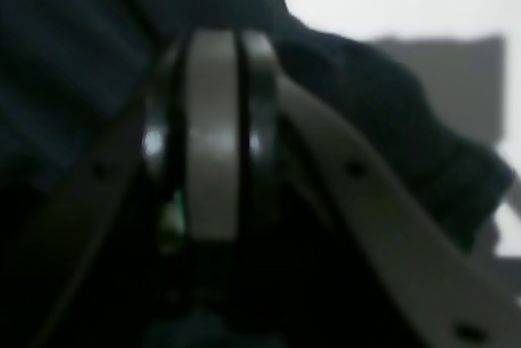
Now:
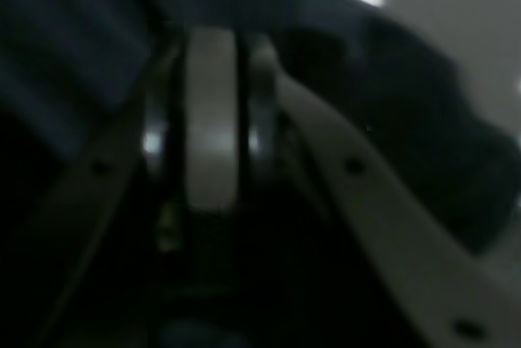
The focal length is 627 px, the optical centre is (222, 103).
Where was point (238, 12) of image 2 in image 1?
hidden
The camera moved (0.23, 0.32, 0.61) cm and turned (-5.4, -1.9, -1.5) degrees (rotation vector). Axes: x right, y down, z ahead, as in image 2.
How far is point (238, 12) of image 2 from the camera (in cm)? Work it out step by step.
Match in image 1: hidden, so can't triangulate
Depth: about 17.3 cm
